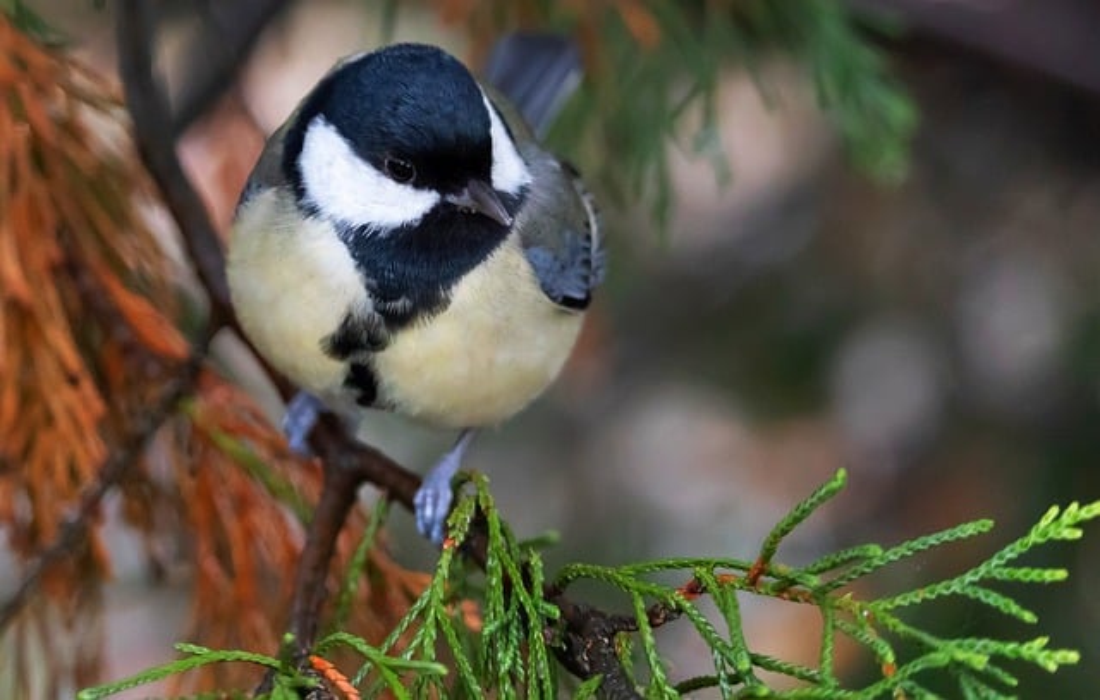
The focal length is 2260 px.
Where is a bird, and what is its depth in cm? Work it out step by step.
Pixel: (416, 246)
Edges: (416, 525), (454, 57)
Span in the image = √((454 - 416)² + (525 - 57)²) = 470 px
Actual span ≈ 6.6 cm
Depth = focal length × actual span / span in the image = 2260 × 6.6 / 470 = 31.7 cm
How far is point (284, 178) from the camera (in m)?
0.33
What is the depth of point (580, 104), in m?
0.39
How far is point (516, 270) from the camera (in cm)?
32.6
